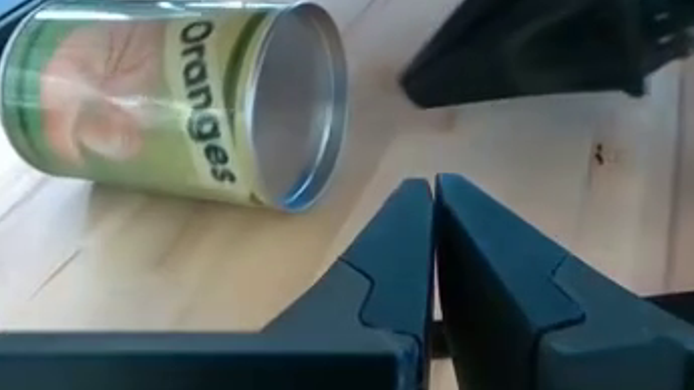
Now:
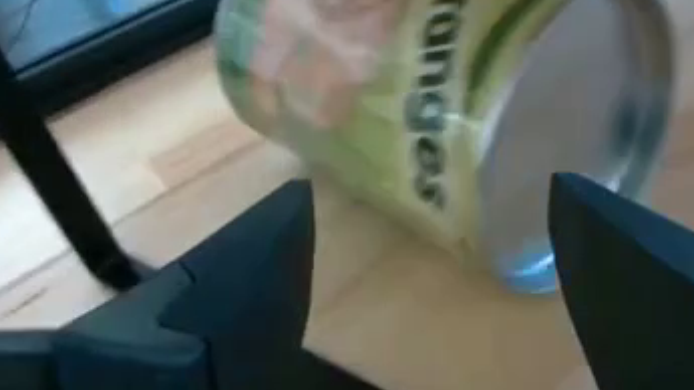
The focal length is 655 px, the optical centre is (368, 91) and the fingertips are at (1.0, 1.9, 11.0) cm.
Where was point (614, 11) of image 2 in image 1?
[304, 24]
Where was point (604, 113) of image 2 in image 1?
[311, 89]
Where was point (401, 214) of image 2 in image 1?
[204, 195]
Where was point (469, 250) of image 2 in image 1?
[258, 199]
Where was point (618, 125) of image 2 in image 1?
[320, 93]
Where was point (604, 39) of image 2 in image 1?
[302, 44]
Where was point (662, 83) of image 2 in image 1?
[340, 64]
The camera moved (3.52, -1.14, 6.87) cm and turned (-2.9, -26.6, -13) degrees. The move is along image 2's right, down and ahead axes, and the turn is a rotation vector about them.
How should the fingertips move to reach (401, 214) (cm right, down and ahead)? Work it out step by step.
Same point in image 1: (204, 195)
Lens distortion: small
With the camera's turn undone = (204, 195) rotated by (2.9, 26.6, 13) degrees = (496, 156)
Parallax in x = 496 - 401 = 95 px
Pixels from centre = 496 - 368 = 128 px
Depth = (focal length * move right - pixels from centre * move ahead) / parallax = (655 * 3.52 - 128 * 6.87) / 95 = (2305.6 - 879.36) / 95 = 1426.24 / 95 = 15.0 cm
Right of the camera = (x - centre x) * depth / focal length = (401 - 368) * 15.0 / 655 = 0.8 cm
Down from the camera = (y - centre y) * depth / focal length = (214 - 91) * 15.0 / 655 = 2.8 cm
From the fingertips = (right, down, depth) - fingertips = (0.8, 2.8, 15.0) - (1.0, 1.9, 11.0) = (-0.2, 0.9, 4.0) cm
Between the fingers? no
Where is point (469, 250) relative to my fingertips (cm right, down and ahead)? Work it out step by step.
Same point in image 1: (258, 199)
Lens distortion: small
With the camera's turn undone = (258, 199) rotated by (2.9, 26.6, 13) degrees = (547, 174)
Parallax in x = 547 - 469 = 78 px
Pixels from centre = 547 - 368 = 179 px
Depth = (focal length * move right - pixels from centre * move ahead) / parallax = (655 * 3.52 - 179 * 6.87) / 78 = (2305.6 - 1229.73) / 78 = 1075.87 / 78 = 13.8 cm
Right of the camera = (x - centre x) * depth / focal length = (469 - 368) * 13.8 / 655 = 2.1 cm
Down from the camera = (y - centre y) * depth / focal length = (250 - 91) * 13.8 / 655 = 3.3 cm
From the fingertips = (right, down, depth) - fingertips = (2.1, 3.3, 13.8) - (1.0, 1.9, 11.0) = (1.1, 1.4, 2.8) cm
Between the fingers? no
